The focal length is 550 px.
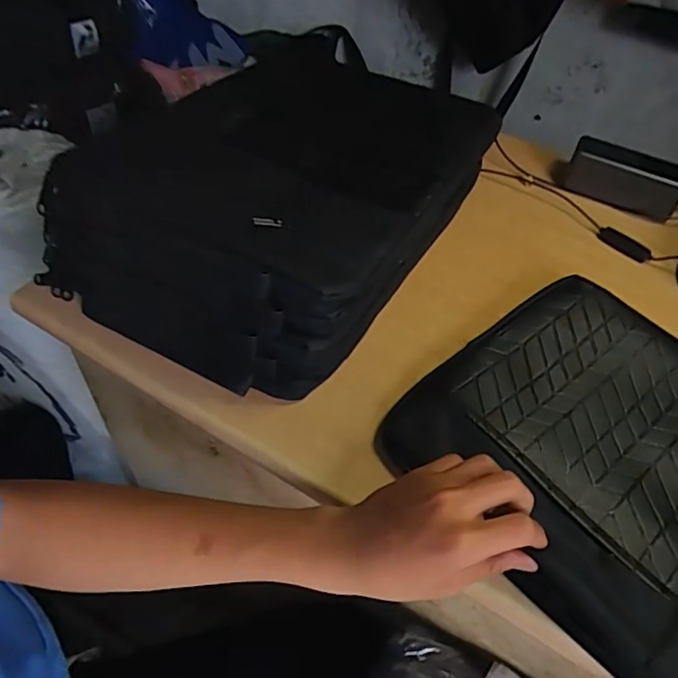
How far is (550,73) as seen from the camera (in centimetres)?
111.5

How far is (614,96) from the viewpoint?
1.10m

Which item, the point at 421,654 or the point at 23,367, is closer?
the point at 421,654

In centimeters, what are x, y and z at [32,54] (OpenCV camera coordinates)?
(-55.0, -50.9, 100.7)

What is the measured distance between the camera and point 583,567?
34.8cm

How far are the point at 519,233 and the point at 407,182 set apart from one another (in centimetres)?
16.9

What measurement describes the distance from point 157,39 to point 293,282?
3.504 feet

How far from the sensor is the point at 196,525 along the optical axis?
1.185 ft

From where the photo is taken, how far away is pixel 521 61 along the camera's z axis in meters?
1.05

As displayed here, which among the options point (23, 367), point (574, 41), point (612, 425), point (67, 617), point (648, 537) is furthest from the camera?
point (574, 41)

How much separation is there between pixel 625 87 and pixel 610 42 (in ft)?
0.35

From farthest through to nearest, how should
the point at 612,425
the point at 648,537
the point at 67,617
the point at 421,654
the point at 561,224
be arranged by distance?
the point at 561,224
the point at 67,617
the point at 421,654
the point at 612,425
the point at 648,537

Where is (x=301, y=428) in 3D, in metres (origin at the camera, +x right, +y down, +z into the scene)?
(-0.029, 0.069, 0.424)

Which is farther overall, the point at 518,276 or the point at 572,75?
the point at 572,75

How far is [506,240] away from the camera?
58.4 cm

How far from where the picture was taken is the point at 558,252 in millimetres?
597

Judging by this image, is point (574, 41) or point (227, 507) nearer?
point (227, 507)

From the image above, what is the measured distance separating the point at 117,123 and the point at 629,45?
0.99 meters

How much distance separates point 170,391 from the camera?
440 millimetres

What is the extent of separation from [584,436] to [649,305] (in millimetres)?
232

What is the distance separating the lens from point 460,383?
1.433ft

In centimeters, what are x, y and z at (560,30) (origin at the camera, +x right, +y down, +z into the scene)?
(40.6, -56.5, 101.0)

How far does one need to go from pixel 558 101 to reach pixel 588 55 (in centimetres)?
11.8
